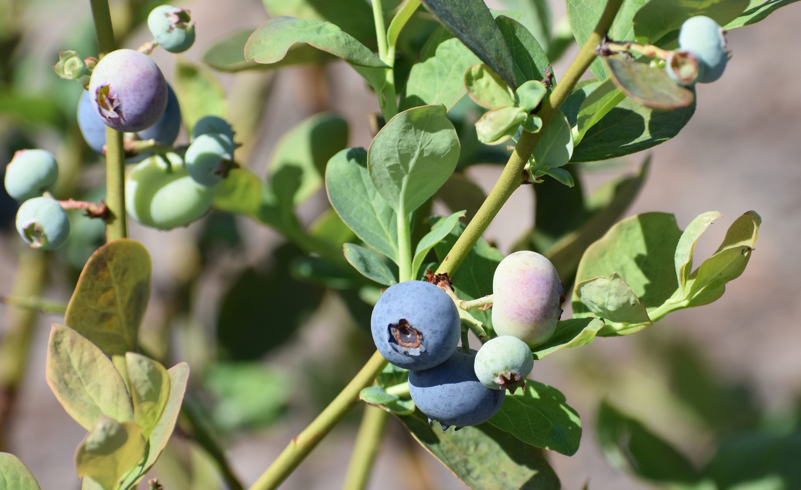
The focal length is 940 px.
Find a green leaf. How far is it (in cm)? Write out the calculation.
Position in the image: (308, 33)
Edges: (250, 37), (388, 67)
Size in the image = √((388 − 250)² + (67 − 37)²) = 141 px
Real size ≈ 2.2 cm
Depth = focal length × real size ÷ size in the image = 940 × 2.2 ÷ 141 = 14.7 cm
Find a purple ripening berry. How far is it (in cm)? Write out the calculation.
Position in the image: (128, 90)
Edges: (111, 51), (145, 128)
Size in the image = √((145 − 111)² + (128 − 51)²) = 84 px
Real size ≈ 1.3 cm
Depth = focal length × real size ÷ size in the image = 940 × 1.3 ÷ 84 = 14.5 cm
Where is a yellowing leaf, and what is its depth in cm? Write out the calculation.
Position in the image: (85, 379)
Edges: (50, 330), (116, 419)
Size in the image = √((116 − 50)² + (419 − 330)²) = 111 px
Real size ≈ 1.8 cm
Depth = focal length × real size ÷ size in the image = 940 × 1.8 ÷ 111 = 15.2 cm
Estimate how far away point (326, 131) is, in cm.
22.5
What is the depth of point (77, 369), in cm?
15.2
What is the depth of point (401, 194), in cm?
15.2
